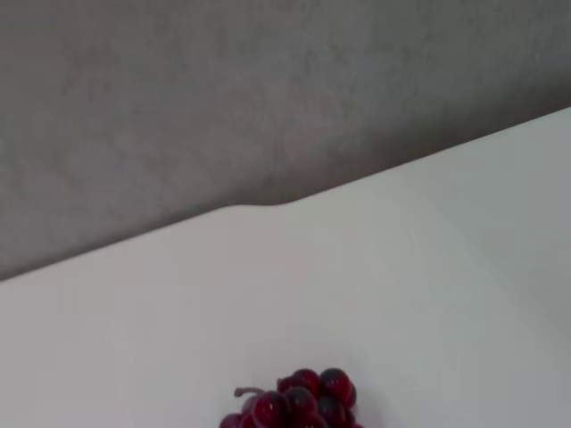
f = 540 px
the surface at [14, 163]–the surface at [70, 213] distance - 60 millimeters
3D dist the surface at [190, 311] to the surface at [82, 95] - 175 millimeters
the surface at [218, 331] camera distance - 377 millimeters
